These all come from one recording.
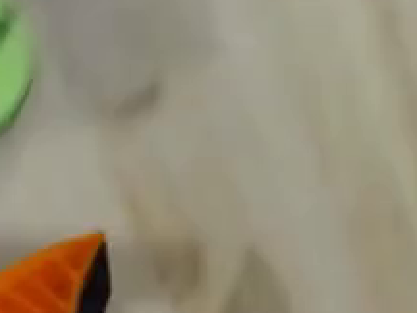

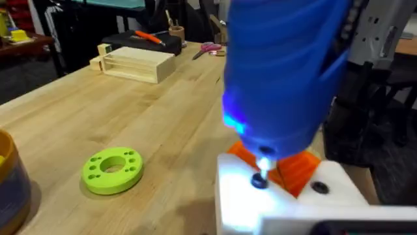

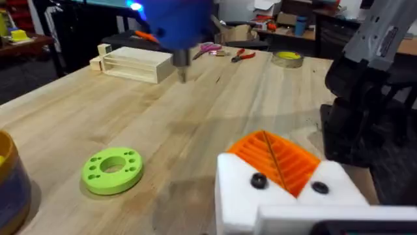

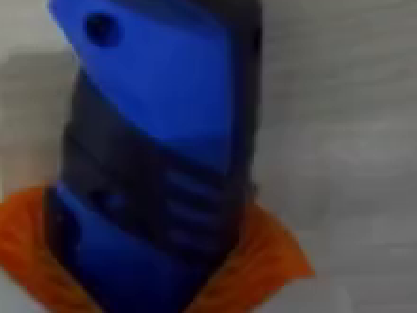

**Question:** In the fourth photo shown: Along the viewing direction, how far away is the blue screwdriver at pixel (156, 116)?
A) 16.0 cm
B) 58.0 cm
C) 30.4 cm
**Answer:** A)

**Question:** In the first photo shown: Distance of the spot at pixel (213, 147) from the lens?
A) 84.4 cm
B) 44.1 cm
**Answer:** B)

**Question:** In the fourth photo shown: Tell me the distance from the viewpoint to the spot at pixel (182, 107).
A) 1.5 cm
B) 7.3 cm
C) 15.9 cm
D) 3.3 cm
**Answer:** C)

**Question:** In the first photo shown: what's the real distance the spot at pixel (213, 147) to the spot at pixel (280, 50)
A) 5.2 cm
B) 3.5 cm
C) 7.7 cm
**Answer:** C)

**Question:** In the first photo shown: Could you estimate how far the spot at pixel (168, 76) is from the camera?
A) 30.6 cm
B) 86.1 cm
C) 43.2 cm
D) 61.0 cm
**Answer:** C)

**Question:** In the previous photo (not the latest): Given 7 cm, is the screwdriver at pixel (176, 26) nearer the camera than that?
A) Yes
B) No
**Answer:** B)

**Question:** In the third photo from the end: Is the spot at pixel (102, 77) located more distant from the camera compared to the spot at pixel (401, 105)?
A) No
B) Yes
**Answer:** A)

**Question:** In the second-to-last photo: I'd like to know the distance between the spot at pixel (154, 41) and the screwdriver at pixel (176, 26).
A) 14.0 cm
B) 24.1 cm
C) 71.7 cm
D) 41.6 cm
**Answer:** C)

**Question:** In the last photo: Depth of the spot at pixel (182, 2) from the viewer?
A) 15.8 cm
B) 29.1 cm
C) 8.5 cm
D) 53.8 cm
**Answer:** A)

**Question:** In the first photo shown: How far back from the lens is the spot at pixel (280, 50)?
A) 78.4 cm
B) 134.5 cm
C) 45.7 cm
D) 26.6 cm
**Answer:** C)

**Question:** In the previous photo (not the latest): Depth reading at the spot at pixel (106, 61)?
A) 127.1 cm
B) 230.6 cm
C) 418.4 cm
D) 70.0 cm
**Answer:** D)

